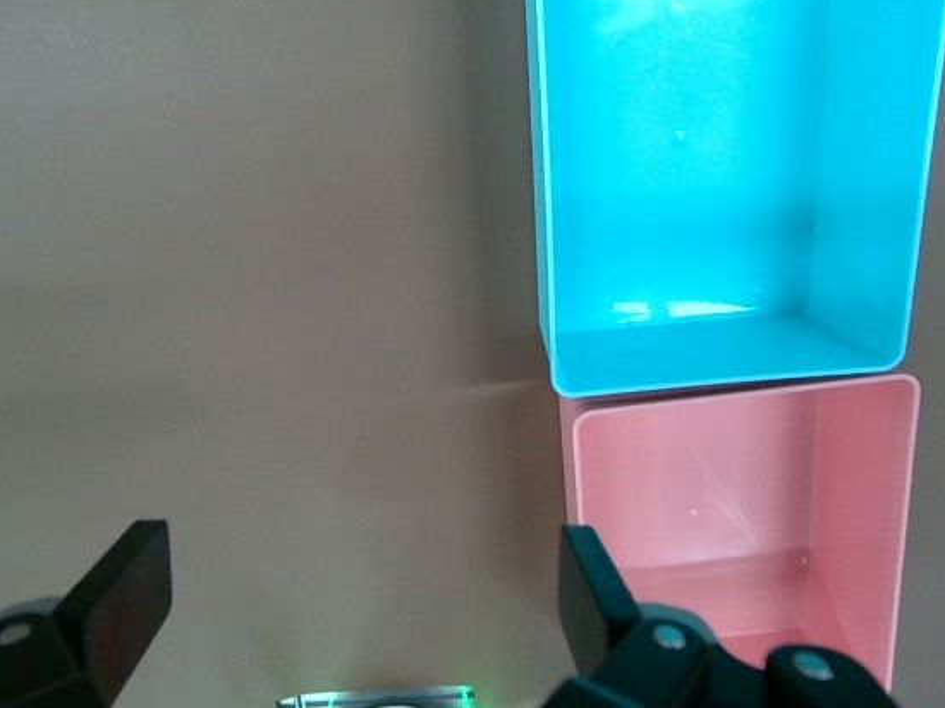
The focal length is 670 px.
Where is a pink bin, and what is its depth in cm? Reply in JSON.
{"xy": [739, 519], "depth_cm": 58.9}
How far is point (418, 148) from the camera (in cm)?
50.0
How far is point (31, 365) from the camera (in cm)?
54.6
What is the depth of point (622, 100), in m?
0.492
